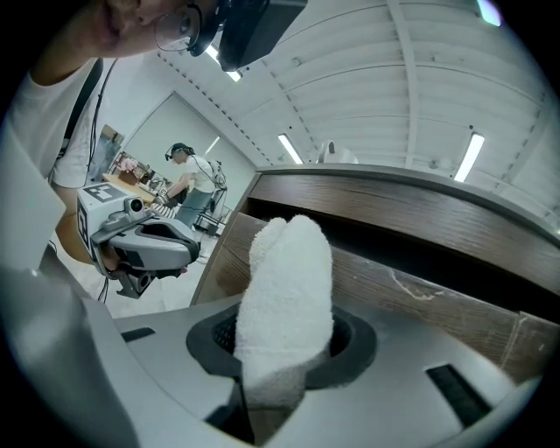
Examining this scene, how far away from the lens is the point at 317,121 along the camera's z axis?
233.0cm

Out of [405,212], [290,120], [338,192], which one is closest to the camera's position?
[405,212]

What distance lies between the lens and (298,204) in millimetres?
167

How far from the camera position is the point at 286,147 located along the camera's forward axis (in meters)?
3.146

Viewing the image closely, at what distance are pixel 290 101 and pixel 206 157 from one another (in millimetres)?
3001

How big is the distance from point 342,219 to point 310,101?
2961 mm

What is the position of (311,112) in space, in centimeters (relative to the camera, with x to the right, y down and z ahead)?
(59.8, -223.1, 218.4)

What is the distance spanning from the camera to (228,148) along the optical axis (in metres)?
3.983

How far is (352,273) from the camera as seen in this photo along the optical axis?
4.40 inches

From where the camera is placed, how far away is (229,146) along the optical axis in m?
3.977

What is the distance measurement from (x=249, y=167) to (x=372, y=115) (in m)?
4.114

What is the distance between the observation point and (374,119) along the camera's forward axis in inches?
64.22

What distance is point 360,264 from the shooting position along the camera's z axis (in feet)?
0.370

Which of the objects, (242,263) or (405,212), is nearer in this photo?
(405,212)

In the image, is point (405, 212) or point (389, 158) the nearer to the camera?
point (405, 212)

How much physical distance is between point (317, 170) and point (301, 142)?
142.34 inches

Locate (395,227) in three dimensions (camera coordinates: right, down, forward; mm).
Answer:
(100, 4, 96)
